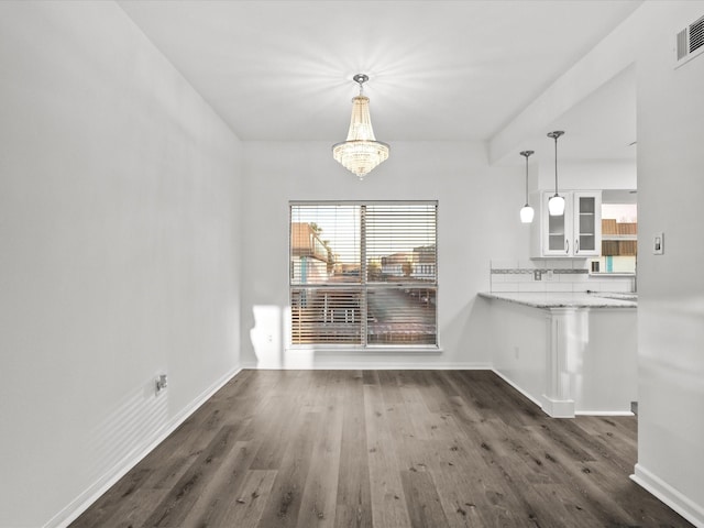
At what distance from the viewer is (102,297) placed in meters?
2.40

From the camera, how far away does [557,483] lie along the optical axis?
245cm

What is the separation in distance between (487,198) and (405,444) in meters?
3.40

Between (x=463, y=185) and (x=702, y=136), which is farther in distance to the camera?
(x=463, y=185)

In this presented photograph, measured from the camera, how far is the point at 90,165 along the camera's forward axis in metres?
2.29

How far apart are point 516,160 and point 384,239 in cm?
183

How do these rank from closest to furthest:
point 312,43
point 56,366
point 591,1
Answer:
1. point 56,366
2. point 591,1
3. point 312,43

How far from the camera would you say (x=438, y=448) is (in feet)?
9.59

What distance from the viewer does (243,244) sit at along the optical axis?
5.29 metres

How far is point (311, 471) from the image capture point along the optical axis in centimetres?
259

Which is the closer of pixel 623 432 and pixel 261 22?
pixel 261 22

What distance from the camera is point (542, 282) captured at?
5227 mm

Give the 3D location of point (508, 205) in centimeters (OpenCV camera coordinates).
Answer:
(198, -74, 526)

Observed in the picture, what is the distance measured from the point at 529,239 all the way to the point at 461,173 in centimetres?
120

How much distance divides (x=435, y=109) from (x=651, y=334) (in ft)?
9.20

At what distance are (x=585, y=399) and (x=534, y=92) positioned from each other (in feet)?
9.04

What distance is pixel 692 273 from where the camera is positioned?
2.11 m

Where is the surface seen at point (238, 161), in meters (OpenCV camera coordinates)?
(-1.40, -1.27, 5.14)

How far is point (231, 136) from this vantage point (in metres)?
4.86

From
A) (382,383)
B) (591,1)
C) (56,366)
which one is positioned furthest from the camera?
(382,383)

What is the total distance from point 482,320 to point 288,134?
3316 mm

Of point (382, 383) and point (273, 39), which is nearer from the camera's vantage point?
point (273, 39)

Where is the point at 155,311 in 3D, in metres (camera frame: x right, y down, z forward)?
(-1.44, 0.35, 3.05)
